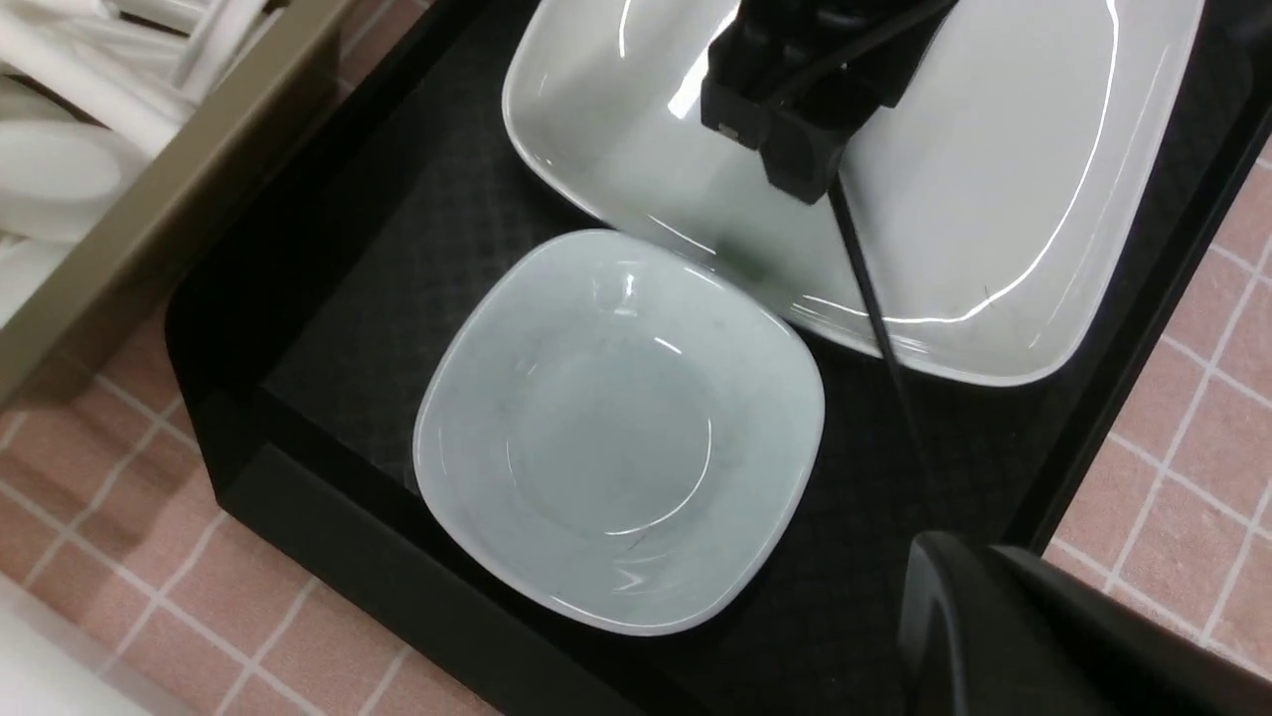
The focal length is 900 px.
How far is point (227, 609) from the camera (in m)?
0.308
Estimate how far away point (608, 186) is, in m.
0.346
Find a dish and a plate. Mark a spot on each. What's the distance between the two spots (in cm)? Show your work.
Dish: pixel (616, 439), depth ~ 32.5 cm
Plate: pixel (995, 229), depth ~ 35.6 cm
Offset across the image ~ 17.0 cm
Depth offset = 35.6 - 32.5 = 3.1 cm
Total distance = sqrt(offset across the image**2 + depth offset**2) = sqrt(17.0**2 + 3.1**2) = 17.3 cm
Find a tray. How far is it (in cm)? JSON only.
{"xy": [329, 329], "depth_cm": 33.2}
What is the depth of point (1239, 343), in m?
0.363
